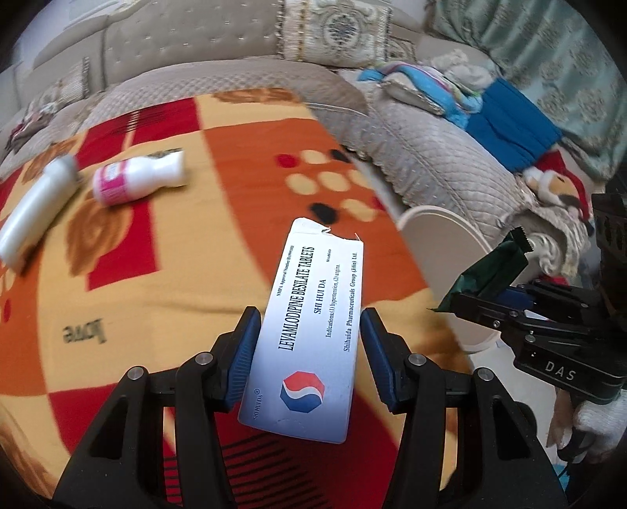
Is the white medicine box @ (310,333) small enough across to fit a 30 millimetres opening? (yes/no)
no
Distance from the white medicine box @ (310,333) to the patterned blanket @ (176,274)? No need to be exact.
142 millimetres
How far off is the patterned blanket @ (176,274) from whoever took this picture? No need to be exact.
184 millimetres
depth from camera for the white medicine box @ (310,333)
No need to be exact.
102 millimetres
